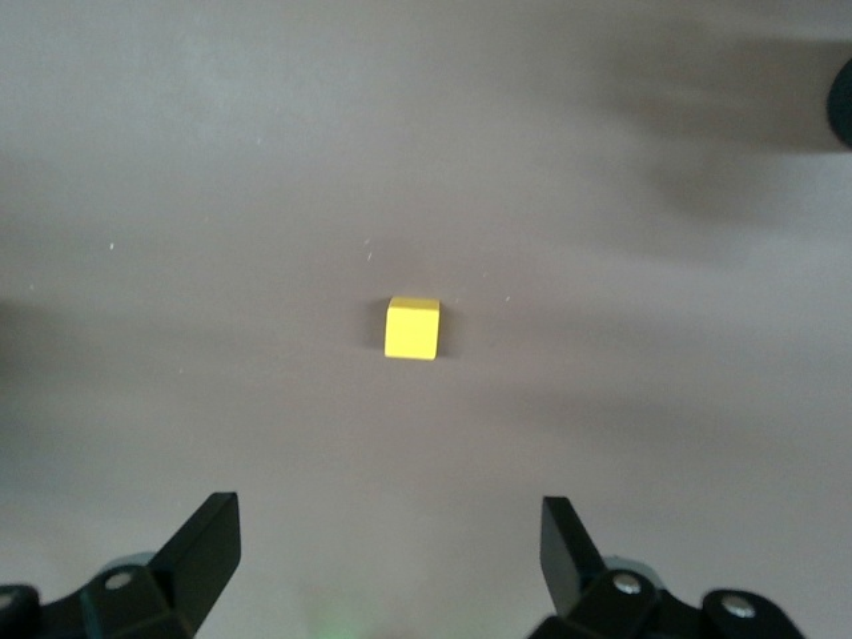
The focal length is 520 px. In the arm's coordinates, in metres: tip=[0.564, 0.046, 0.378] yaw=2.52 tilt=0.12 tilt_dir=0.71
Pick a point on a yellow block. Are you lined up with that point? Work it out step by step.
Yellow block: pixel (413, 318)
Spot straight below the gripper: (425, 294)
Gap right in the picture ≈ -0.010 m
Gap up in the picture ≈ -0.014 m
Picture right, in the arm's axes = (cos(yaw), sin(yaw)) = (cos(2.52), sin(2.52)) = (-0.813, 0.582)
Picture up, in the arm's axes = (-sin(yaw), cos(yaw)) = (-0.582, -0.813)
Move = gap right × picture right + gap up × picture up = -0.010 × (-0.813, 0.582) + (-0.014) × (-0.582, -0.813) = (0.016, 0.006) m
Goal = tip + move = (0.564, 0.046) + (0.016, 0.006) = (0.580, 0.052) m
Length of the move = √(0.016² + 0.006²) = 0.017 m
Lined up (within 0.02 m)? 0.017 < 0.02, so yes
